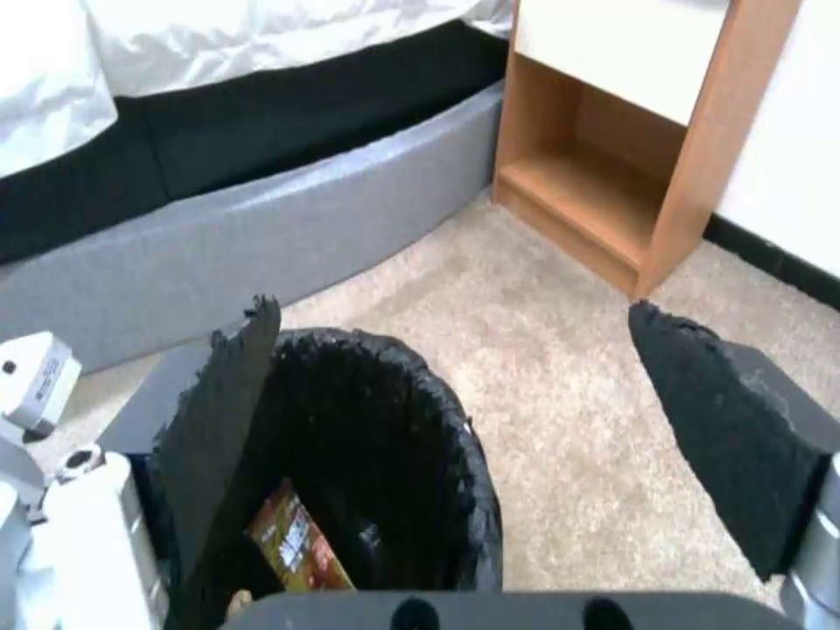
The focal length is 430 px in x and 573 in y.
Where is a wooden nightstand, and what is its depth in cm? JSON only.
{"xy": [634, 94], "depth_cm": 73.8}
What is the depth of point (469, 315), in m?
0.826
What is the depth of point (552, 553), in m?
0.557
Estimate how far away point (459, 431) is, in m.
0.332
